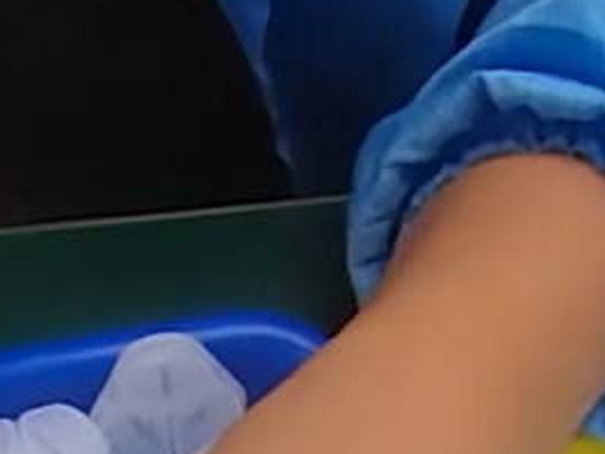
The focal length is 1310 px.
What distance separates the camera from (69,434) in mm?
306

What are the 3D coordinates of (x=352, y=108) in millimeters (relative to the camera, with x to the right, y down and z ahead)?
(15, -35, 386)

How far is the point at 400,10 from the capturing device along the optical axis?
0.34m

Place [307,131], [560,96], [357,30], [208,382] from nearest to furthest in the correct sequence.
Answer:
[560,96]
[208,382]
[357,30]
[307,131]

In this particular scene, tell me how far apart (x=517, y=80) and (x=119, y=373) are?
114 millimetres

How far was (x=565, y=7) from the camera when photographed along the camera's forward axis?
0.993 feet

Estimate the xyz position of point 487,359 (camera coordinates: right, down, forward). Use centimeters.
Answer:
(3.5, 2.5, 24.5)

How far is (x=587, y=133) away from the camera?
29.4cm

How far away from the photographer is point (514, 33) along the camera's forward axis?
30.6 cm

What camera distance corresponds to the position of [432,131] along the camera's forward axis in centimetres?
30.6

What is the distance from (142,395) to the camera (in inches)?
12.24

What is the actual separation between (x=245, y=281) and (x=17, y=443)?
0.398ft

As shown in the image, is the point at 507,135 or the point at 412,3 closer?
the point at 507,135

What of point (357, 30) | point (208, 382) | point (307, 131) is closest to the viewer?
point (208, 382)

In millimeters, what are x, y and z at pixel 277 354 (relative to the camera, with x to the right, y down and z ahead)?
(-6, 31, 319)

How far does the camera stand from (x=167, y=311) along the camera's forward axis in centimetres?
41.2

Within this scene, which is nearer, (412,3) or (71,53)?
(412,3)

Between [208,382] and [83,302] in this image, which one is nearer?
[208,382]

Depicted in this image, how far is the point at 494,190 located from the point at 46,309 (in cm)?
17.9

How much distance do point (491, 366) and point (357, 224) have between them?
0.267ft

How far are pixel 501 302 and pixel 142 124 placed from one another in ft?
0.56

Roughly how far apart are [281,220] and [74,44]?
0.276 feet

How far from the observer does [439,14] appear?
348 millimetres
